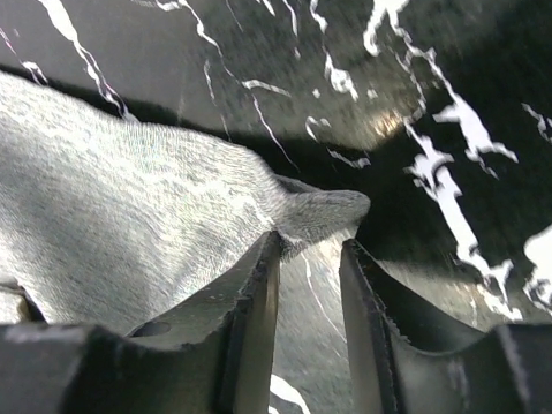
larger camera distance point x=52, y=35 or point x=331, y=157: Point x=52, y=35.
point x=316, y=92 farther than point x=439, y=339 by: 6.4 cm.
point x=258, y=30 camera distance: 13.5 cm.
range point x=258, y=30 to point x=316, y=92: 2.6 cm.
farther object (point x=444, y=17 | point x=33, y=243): Point x=33, y=243.
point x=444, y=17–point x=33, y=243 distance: 22.0 cm.
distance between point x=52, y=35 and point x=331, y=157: 13.2 cm.
